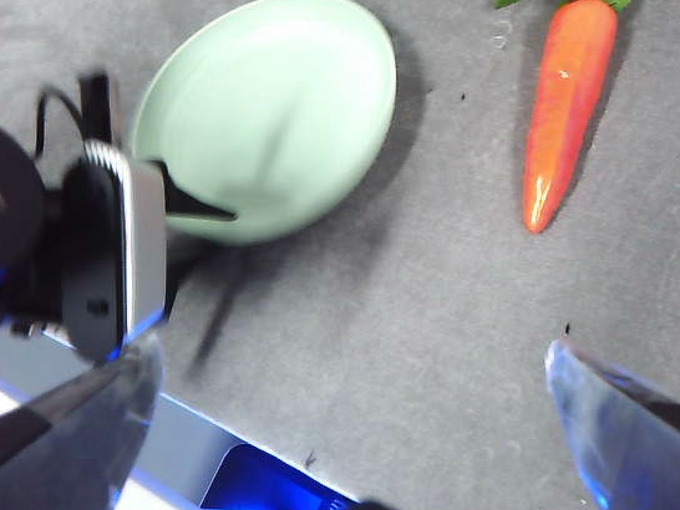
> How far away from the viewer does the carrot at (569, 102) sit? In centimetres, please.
Approximately 31.0 centimetres.
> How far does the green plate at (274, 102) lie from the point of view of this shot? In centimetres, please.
Maybe 41.6 centimetres.
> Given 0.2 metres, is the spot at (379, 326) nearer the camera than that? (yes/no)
no
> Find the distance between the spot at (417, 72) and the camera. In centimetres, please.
The camera is 38.5 centimetres from the spot at (417, 72).
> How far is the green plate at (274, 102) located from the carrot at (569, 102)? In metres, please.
I get 0.208 metres.
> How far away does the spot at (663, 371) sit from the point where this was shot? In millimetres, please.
Around 279 millimetres.
